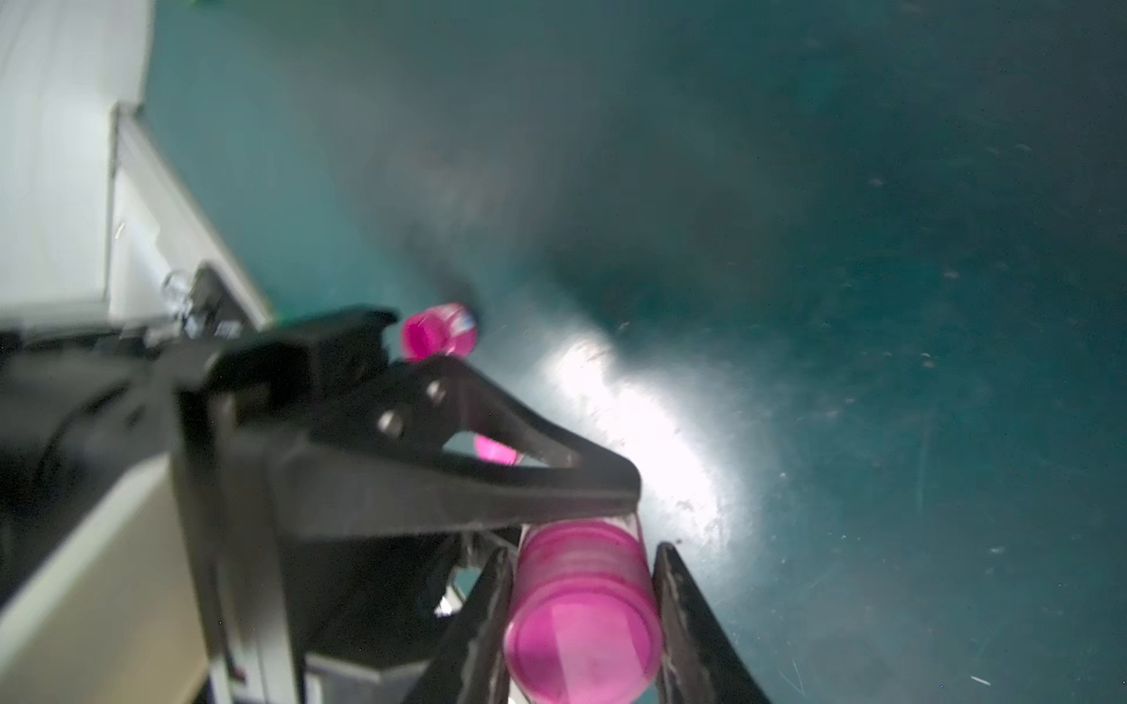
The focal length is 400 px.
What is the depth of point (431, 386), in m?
0.122
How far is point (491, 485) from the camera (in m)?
0.089
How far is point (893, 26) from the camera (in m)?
0.141
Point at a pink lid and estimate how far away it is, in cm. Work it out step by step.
Position in the image: (580, 628)
Edges: (510, 621), (657, 606)
Size in pixels = sqrt((657 - 510)^2 + (621 - 606)^2) = 148 px
Real size ≈ 2.9 cm
Distance from the camera = focal length * real size / size in pixels = 400 * 2.9 / 148 = 7.8 cm
